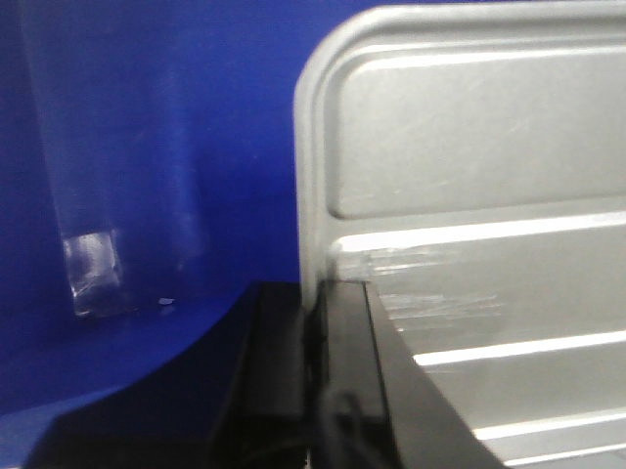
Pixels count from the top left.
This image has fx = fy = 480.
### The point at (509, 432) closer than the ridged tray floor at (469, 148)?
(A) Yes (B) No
B

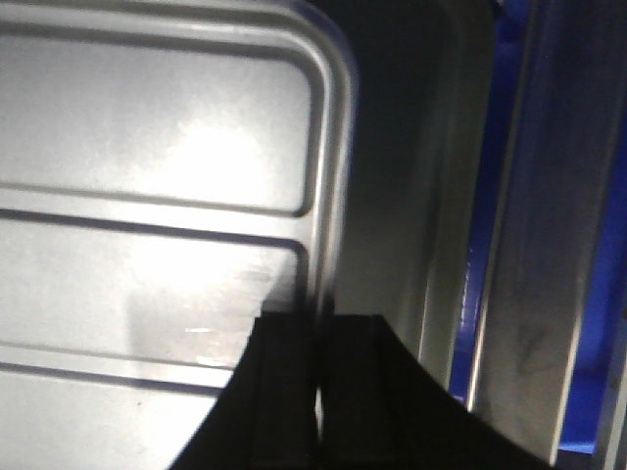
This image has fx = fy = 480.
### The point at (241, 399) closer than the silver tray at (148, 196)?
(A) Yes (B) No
A

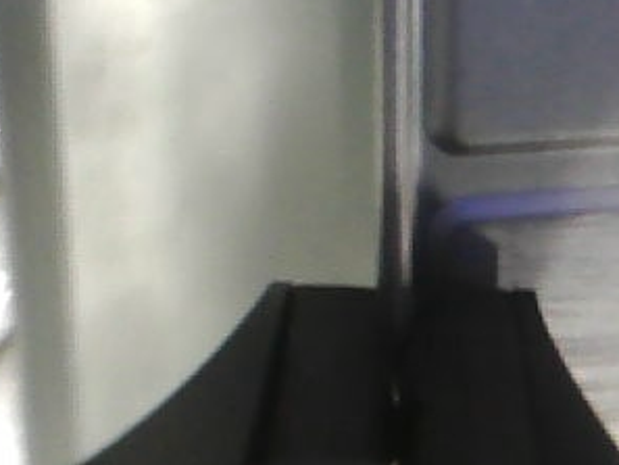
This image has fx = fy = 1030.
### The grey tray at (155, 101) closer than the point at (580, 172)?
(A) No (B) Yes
A

